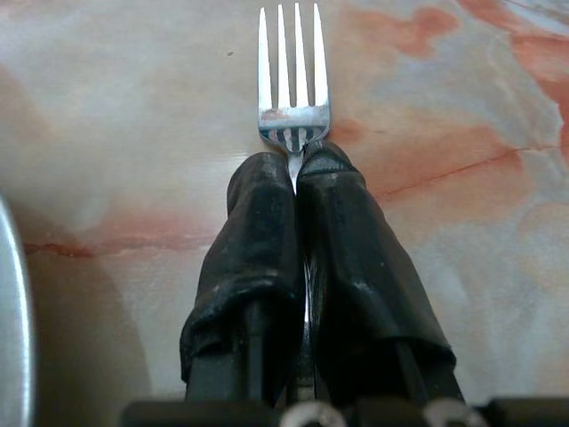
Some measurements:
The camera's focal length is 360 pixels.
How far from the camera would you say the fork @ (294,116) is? 12 cm
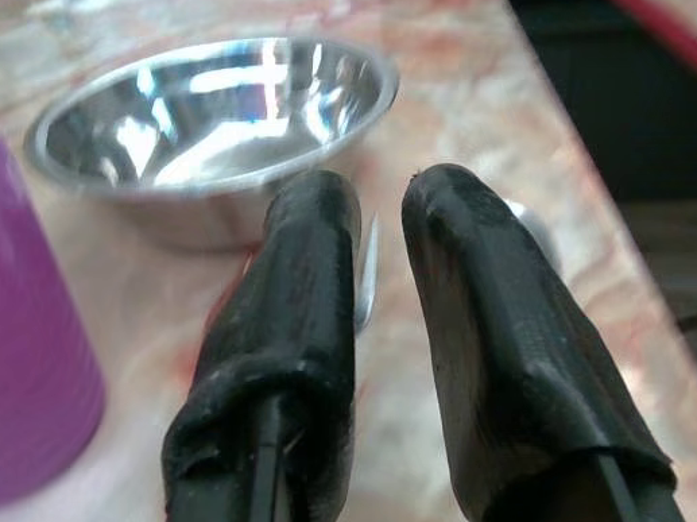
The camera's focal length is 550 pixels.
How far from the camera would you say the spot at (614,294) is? 18 cm
